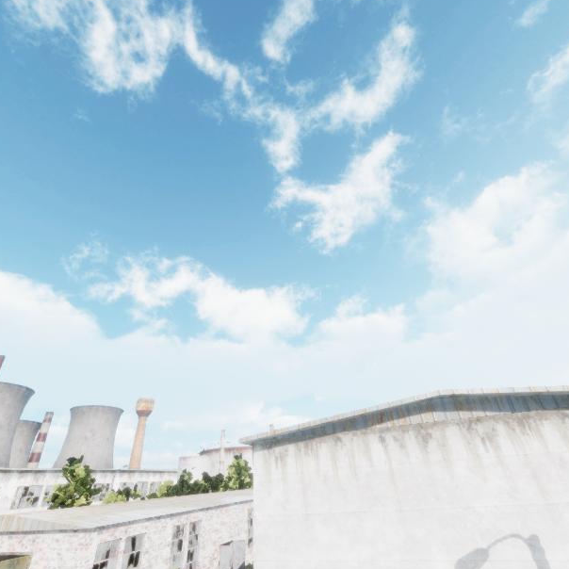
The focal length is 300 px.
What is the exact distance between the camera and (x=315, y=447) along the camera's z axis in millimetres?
12582

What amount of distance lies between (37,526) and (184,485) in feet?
110

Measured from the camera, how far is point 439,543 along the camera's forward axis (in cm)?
993

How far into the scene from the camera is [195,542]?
36.1 meters

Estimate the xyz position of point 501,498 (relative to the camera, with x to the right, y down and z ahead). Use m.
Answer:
(7.22, 7.21, 10.01)

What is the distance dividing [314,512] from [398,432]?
446 centimetres

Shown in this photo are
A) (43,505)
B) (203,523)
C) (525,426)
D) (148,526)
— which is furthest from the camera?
(43,505)

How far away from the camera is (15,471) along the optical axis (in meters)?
39.9

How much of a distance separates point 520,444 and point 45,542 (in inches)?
901

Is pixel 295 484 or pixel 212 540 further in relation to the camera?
pixel 212 540

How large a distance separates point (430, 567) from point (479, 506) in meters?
2.54

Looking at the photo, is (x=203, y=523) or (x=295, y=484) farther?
(x=203, y=523)

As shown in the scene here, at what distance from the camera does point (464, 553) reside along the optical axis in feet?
31.6

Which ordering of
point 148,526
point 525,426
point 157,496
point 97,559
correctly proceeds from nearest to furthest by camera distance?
point 525,426 < point 148,526 < point 97,559 < point 157,496

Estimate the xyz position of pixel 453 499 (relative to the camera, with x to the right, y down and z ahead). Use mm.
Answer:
(5843, 7518, 10373)

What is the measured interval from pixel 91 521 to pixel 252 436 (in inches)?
466

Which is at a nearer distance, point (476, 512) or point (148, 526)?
point (476, 512)

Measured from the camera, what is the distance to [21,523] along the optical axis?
1623cm

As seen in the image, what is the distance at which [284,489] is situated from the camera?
39.9 feet

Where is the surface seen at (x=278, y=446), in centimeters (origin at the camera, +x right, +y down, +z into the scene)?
(-27, 718, 1309)

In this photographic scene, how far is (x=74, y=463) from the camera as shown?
103 ft

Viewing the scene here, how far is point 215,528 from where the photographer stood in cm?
2450

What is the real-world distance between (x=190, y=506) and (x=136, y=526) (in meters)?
7.14
